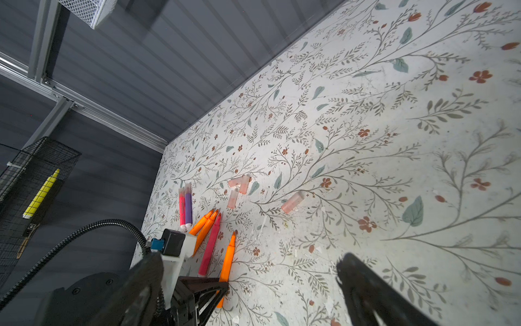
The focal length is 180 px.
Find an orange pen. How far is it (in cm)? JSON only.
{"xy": [228, 258], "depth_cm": 34.4}
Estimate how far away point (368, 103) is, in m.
0.29
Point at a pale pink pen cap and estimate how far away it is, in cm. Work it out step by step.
Location: (297, 197)
Edge pixels: (283, 211), (302, 192)
Size in the image = sqrt((302 - 283)^2 + (211 - 192)^2) = 27 px
Real size ≈ 4.3 cm
Depth = focal length * real size / size in the image = 180 * 4.3 / 27 = 28.7 cm
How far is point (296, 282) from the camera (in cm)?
25.6
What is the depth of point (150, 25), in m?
0.51
